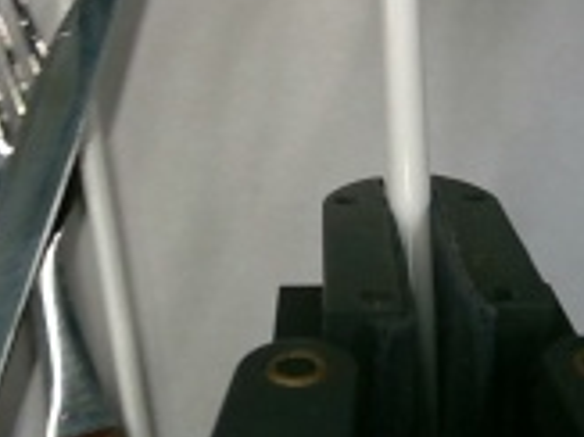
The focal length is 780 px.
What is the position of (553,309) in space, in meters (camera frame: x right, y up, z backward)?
(0.026, -0.009, -0.075)

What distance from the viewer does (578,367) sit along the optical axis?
6.9cm

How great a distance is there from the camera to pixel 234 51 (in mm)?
179

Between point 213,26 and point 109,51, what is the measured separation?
0.025m

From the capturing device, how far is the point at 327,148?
0.169 metres

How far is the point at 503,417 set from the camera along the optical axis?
0.076 meters

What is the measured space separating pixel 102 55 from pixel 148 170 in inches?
1.12

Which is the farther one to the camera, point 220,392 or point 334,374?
point 220,392

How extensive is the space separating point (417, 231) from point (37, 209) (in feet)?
0.310

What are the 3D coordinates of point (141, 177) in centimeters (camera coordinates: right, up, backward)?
(-3.2, 0.9, -17.1)

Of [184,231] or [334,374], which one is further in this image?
[184,231]

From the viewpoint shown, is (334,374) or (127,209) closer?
(334,374)

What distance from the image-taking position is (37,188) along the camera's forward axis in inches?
6.51

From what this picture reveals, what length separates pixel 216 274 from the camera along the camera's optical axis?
0.533 ft

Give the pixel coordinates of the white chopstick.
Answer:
[399,26]

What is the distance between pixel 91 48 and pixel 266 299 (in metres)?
0.069

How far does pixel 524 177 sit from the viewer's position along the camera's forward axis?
0.533 feet

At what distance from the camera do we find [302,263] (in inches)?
6.35
